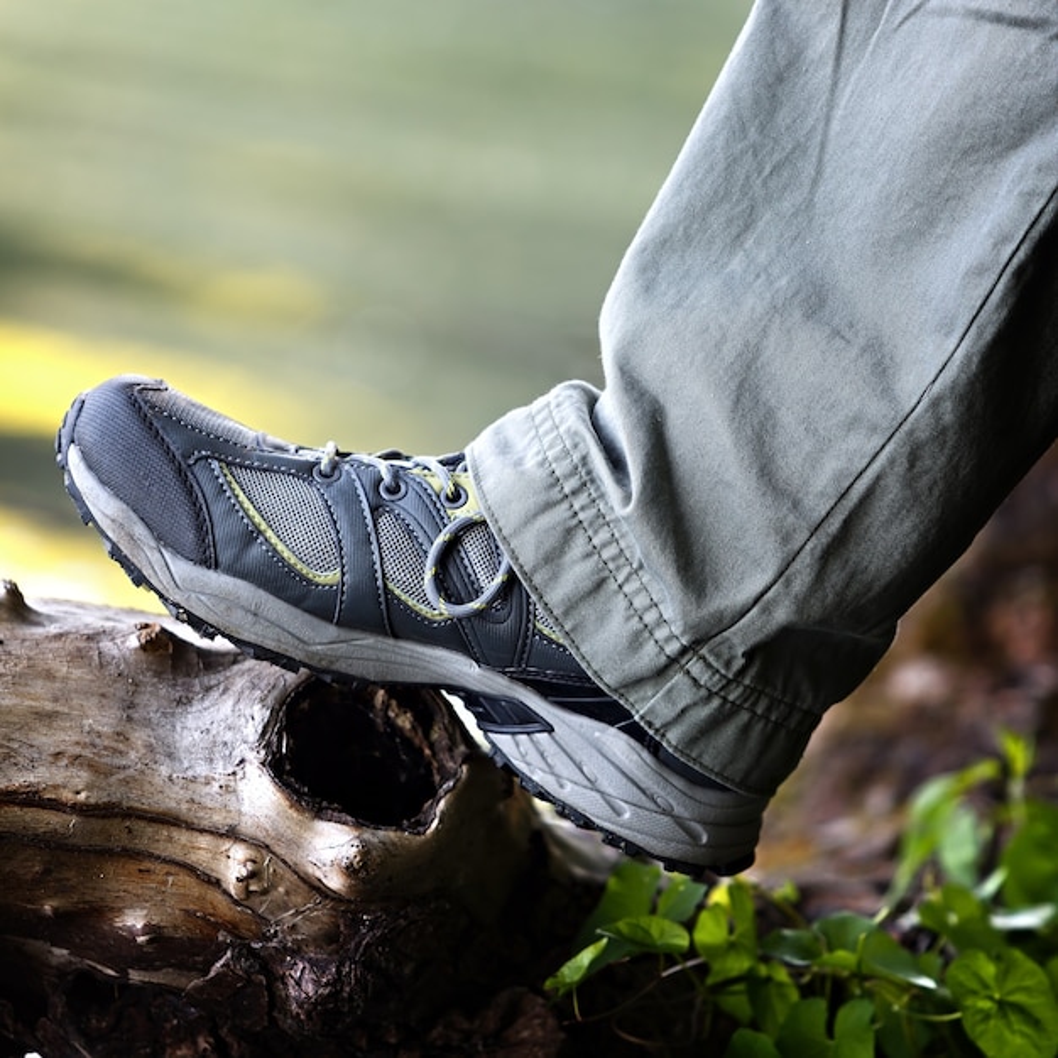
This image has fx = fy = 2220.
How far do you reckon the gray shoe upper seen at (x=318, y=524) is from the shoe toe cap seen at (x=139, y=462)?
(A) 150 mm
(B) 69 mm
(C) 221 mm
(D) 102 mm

(B) 69 mm

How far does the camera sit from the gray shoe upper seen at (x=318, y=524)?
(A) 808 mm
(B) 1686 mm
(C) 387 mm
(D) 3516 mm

(A) 808 mm

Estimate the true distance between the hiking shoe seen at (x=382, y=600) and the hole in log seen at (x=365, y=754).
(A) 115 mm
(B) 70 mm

(B) 70 mm

